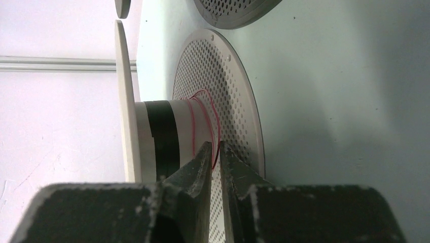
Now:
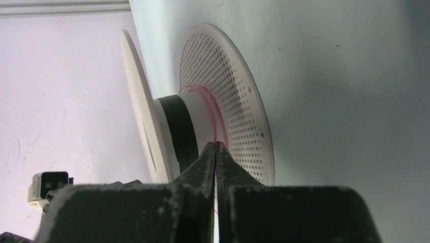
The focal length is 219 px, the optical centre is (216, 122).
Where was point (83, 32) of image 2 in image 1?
[91, 87]
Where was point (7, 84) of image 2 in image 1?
[11, 127]
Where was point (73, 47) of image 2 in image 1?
[79, 98]
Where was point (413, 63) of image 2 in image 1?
[282, 79]
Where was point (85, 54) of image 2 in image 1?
[89, 105]
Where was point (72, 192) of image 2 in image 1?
on the gripper
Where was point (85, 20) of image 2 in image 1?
[95, 77]
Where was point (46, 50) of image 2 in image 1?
[55, 100]
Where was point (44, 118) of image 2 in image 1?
[37, 161]
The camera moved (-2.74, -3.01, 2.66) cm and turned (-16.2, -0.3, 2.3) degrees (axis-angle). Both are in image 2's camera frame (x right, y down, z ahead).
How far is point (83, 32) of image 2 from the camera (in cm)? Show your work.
Match in image 1: (91, 87)
Lens distortion: small
Corrected for the turn = (91, 87) rotated by (16.2, 0.3, -2.3) degrees = (79, 25)
Parallax in y = 25 - 32 = -7 px, too small to triangulate
Depth by eye ≈ 59.9 cm
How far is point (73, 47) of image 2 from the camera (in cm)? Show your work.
Match in image 1: (79, 98)
Lens distortion: small
Corrected for the turn = (79, 98) rotated by (16.2, 0.3, -2.3) degrees = (69, 38)
Parallax in y = 38 - 47 = -9 px, too small to triangulate
Depth by eye ≈ 58.8 cm
